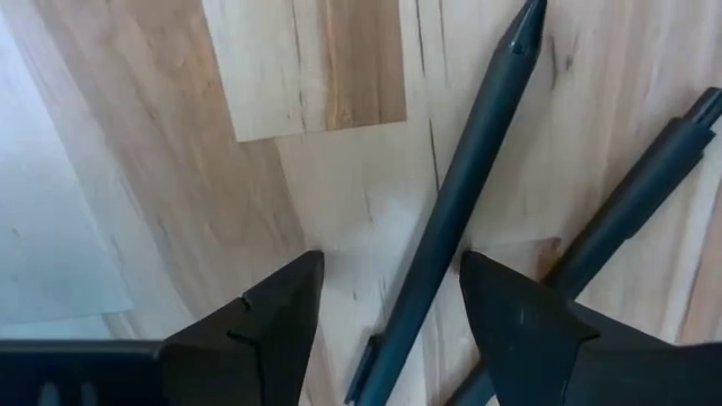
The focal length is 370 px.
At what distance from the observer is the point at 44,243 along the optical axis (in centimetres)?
10.2

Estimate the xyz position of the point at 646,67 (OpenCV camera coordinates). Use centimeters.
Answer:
(7.0, -3.5, 9.0)

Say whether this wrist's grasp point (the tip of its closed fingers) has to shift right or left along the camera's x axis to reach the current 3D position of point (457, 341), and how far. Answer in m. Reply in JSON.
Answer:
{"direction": "right", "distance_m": 0.021}

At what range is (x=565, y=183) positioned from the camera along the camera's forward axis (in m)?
0.10

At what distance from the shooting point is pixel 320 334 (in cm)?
11.8

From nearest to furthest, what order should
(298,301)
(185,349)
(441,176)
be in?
(185,349) < (298,301) < (441,176)

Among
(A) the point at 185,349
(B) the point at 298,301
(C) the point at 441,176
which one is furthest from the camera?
(C) the point at 441,176

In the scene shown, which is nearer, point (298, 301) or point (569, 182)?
point (298, 301)

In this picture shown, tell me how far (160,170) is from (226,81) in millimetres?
30

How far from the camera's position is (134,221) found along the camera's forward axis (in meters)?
0.10

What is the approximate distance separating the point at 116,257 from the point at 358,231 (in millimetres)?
70

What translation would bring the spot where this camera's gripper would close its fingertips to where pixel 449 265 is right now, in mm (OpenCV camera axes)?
(16, -1, 0)

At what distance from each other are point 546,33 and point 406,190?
1.98 inches

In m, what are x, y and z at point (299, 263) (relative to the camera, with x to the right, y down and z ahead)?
(-0.017, 0.015, 0.095)

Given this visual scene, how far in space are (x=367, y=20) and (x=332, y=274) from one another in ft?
0.23

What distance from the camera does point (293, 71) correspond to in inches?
3.42

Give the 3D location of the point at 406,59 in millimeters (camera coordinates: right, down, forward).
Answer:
(10, -35, 87)

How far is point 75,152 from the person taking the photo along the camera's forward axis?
0.302 feet

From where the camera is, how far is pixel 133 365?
0.03 metres

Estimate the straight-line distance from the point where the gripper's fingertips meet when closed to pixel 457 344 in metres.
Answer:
0.04

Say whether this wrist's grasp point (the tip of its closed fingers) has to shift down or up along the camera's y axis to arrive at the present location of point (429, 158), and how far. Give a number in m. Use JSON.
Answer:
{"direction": "up", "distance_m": 0.032}

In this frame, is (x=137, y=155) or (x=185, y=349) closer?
(x=185, y=349)

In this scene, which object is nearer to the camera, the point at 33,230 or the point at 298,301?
the point at 298,301

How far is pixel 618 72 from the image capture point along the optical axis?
9.0 cm

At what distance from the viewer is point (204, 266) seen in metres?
0.11

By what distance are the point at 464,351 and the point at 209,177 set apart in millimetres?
97

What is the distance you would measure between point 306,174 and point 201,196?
0.03 meters
